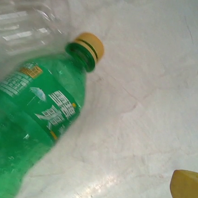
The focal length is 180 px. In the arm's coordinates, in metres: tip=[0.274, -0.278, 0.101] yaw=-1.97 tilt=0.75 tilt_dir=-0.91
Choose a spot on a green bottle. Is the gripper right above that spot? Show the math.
Green bottle: at (29, 134)
Spot straight below the gripper: (41, 165)
Error right in the image ~ -0.022 m
Error up in the image ~ 0.024 m
Image right, in the arm's axes = (cos(yaw), sin(yaw)) = (cos(-1.97), sin(-1.97)) = (-0.389, -0.921)
Image up, in the arm's axes = (-sin(yaw), cos(yaw)) = (0.921, -0.389)
Move = error right * image right + error up * image up = -0.022 * (-0.389, -0.921) + 0.024 * (0.921, -0.389) = (0.031, 0.011) m
Target = tip + move = (0.274, -0.278) + (0.031, 0.011) = (0.305, -0.267) m
Length of the move = sqrt(0.031**2 + 0.011**2) = 0.033 m
Lined up (within 0.02 m)? 0.033 >= 0.02, so no
